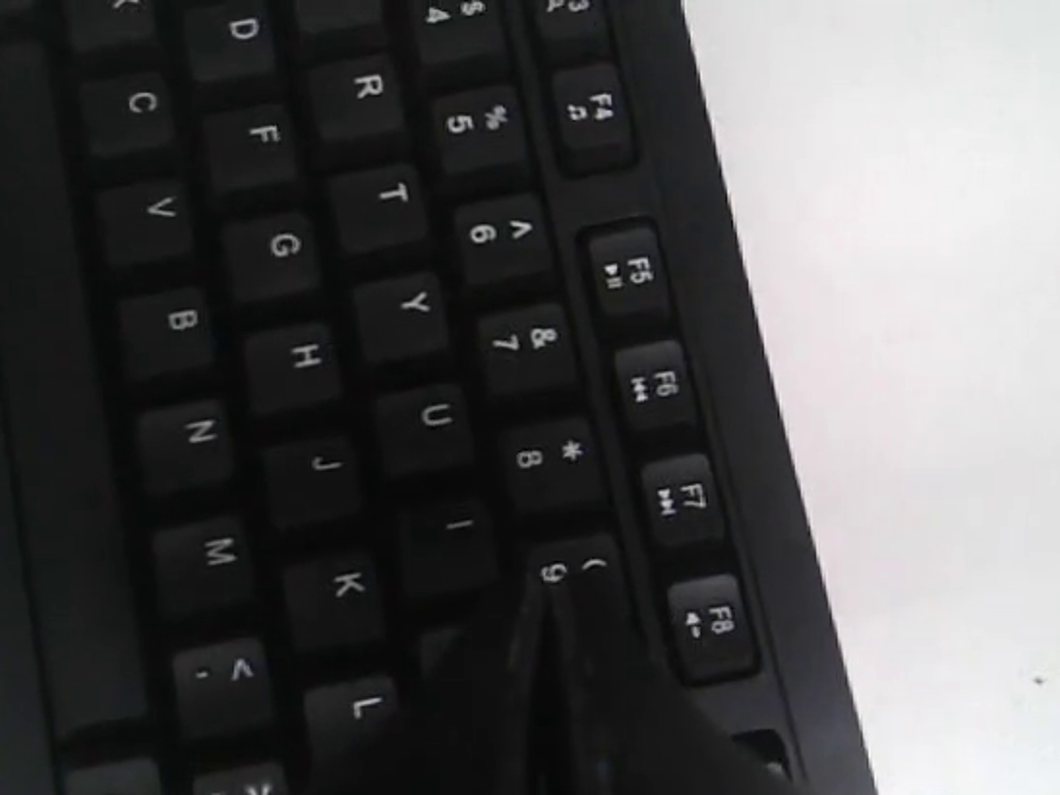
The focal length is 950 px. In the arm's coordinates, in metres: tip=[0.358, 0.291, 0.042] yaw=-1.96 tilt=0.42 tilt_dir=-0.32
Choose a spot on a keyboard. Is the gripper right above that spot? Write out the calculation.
Keyboard: at (333, 318)
Where the gripper would land: (543, 659)
Gap right in the image ≈ -0.035 m
Gap up in the image ≈ 0.053 m
Image right, in the arm's axes = (cos(yaw), sin(yaw)) = (cos(-1.96), sin(-1.96)) = (-0.379, -0.925)
Image up, in the arm's axes = (-sin(yaw), cos(yaw)) = (0.925, -0.379)
Move = gap right × image right + gap up × image up = -0.035 × (-0.379, -0.925) + 0.053 × (0.925, -0.379) = (0.062, 0.012) m
Target = tip + move = (0.358, 0.291) + (0.062, 0.012) = (0.420, 0.303) m
Distance to move = √(0.062² + 0.012²) = 0.063 m
Lined up (within 0.02 m)? 0.063 ≥ 0.02, so no
